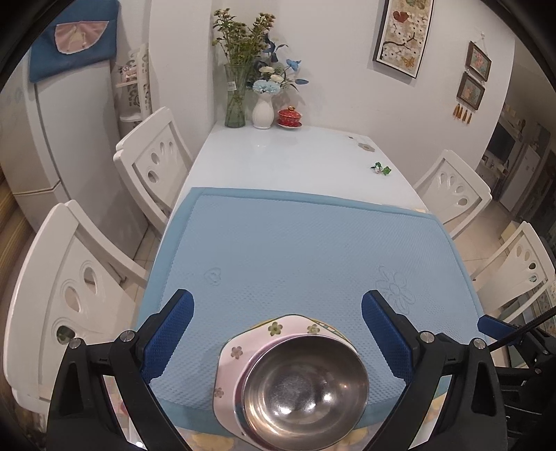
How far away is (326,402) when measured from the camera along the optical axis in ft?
0.499

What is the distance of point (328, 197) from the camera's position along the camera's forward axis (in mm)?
528

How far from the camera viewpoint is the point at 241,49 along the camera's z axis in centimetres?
58.8

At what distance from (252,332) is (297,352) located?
0.312 feet

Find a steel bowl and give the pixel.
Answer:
(306,389)

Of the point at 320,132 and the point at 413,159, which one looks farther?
the point at 413,159

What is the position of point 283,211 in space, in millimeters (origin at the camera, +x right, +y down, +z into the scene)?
(18, -44, 471)

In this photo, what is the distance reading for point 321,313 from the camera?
323 millimetres

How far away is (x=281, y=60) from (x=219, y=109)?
35.4 cm

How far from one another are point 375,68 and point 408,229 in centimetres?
79.7

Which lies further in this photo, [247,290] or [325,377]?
[247,290]

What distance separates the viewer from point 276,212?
0.467 metres

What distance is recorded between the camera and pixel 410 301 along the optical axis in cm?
34.7

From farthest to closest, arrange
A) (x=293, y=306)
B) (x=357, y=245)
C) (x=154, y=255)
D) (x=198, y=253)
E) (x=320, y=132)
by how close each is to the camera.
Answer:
(x=154, y=255), (x=320, y=132), (x=357, y=245), (x=198, y=253), (x=293, y=306)

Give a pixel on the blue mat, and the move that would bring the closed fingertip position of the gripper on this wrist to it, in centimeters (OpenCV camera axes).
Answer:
(295, 250), offset (3.8, 0.1, 27.4)

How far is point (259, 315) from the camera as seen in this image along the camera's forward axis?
0.310m

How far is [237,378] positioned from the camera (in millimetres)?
214

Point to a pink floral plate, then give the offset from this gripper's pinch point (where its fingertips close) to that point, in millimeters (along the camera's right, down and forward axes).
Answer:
[236,354], offset (-48, 117, 99)

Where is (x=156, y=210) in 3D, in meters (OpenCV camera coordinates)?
(-0.300, -0.054, 0.479)

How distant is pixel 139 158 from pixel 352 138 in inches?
34.95
